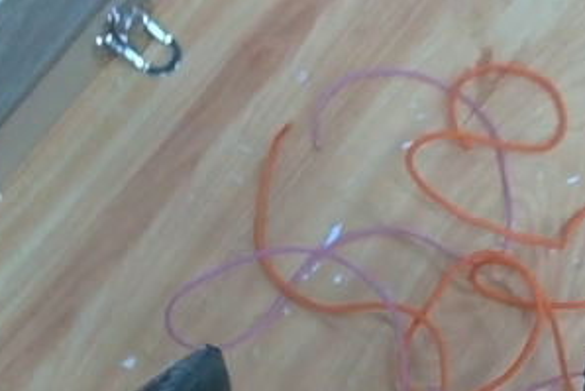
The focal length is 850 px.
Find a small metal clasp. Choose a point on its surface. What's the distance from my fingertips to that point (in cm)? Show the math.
Where the fingertips would meet: at (402, 373), depth ≈ 14.9 cm
Small metal clasp: at (126, 18), depth ≈ 25.8 cm
Forward = object depth - fingertip depth = 25.8 - 14.9 = 10.9 cm
Right of the fingertips ≈ -8.5 cm
Down from the fingertips ≈ -9.5 cm
Distance = √(forward² + right² + down²) = √(10.9² + (-8.5)² + (-9.5)²) = 16.8 cm
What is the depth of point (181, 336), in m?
0.249
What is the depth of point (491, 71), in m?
0.279
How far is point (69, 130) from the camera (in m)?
0.261
